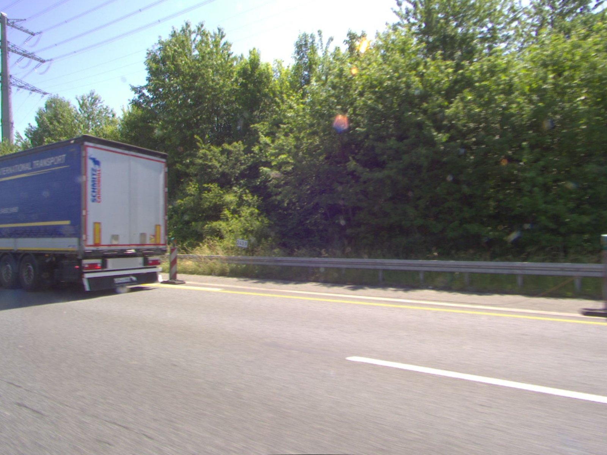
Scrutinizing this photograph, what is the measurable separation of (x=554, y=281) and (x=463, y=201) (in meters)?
5.12

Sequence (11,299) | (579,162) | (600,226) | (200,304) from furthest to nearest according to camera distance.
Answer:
1. (579,162)
2. (600,226)
3. (11,299)
4. (200,304)

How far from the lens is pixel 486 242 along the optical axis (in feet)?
48.1

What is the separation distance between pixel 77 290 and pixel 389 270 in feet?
31.7

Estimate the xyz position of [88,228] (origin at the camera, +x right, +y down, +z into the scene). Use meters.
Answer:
(-5.35, 0.03, 9.38)

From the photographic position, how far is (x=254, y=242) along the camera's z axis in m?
17.7

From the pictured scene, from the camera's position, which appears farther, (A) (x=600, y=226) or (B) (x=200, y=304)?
(A) (x=600, y=226)

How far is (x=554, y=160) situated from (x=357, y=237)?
8236 millimetres

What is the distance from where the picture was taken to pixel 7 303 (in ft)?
29.3

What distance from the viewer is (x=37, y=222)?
10647 millimetres

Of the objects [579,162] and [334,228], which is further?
[334,228]

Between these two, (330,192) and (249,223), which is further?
(249,223)

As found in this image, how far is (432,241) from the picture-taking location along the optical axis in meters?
15.9

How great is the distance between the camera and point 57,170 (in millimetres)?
10205

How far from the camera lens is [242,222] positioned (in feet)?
57.4

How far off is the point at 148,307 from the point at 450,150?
10737mm

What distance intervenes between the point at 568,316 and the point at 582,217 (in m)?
5.75

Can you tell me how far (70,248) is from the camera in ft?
32.0

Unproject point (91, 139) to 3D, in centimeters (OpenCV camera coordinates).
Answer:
(-526, -210, 938)

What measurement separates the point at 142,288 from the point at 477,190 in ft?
37.2

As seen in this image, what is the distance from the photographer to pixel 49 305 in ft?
27.9

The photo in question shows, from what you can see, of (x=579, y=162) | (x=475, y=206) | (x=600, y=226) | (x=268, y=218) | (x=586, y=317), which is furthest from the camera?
(x=268, y=218)

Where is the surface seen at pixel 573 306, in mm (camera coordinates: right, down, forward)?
(5812, 1646, 7890)
